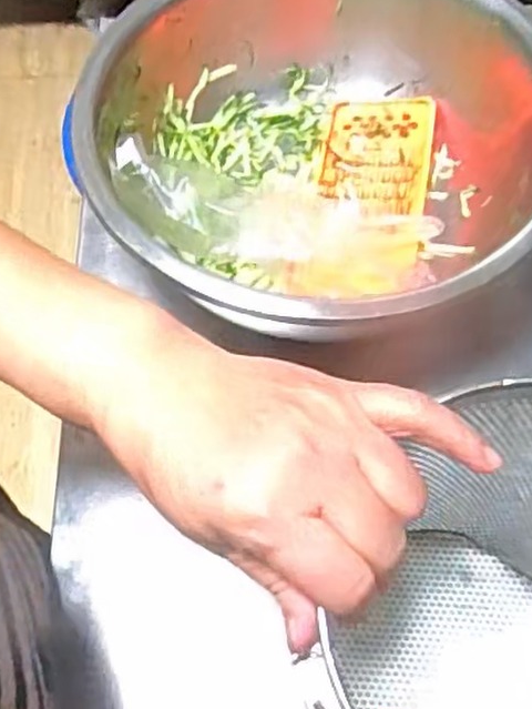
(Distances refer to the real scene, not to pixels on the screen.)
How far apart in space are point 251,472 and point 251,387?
0.04 m

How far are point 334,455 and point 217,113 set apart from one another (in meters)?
0.45

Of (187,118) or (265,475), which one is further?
(187,118)

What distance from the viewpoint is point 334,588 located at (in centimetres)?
25.2

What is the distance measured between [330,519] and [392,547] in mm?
26

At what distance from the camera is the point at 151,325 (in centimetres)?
29.9

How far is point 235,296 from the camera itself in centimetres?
43.9

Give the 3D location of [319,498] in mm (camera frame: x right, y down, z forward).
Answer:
(17, 47, 255)

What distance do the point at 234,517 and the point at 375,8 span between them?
1.652ft

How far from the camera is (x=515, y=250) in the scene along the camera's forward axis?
0.45 meters

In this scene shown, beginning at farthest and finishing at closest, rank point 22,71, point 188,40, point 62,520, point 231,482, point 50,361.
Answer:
point 22,71 → point 188,40 → point 62,520 → point 50,361 → point 231,482

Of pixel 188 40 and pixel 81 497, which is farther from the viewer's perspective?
pixel 188 40

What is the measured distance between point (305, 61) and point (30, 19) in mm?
1446

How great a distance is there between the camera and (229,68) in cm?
63.1

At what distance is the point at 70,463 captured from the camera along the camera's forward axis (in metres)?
0.50

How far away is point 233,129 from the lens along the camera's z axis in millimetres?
640

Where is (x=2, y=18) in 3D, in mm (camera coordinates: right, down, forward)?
(-646, -824, 1841)

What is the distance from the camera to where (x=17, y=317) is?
0.29 m

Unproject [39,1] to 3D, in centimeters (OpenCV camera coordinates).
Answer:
(-53.7, -83.4, 177.6)

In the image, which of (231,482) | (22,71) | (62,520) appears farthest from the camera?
(22,71)

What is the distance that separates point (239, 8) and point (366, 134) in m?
0.14

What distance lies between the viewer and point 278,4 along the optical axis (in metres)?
0.61

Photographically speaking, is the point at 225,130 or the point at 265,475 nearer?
the point at 265,475
